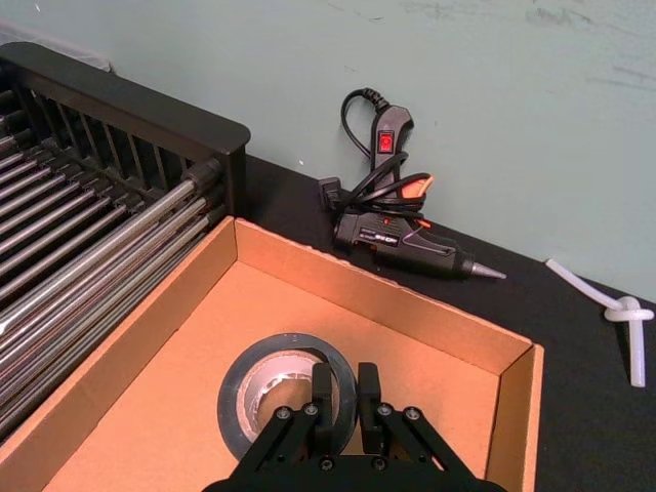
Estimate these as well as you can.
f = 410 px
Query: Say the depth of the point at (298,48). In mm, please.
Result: Depth: 291 mm.
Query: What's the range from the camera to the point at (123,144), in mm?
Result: It's roughly 291 mm from the lens.
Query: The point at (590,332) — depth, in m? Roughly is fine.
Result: Looks like 0.27 m.
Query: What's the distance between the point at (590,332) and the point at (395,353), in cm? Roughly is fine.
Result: About 14 cm, straight-line.
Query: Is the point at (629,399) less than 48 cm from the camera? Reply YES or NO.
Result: YES.
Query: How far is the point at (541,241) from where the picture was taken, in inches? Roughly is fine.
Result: About 12 in.
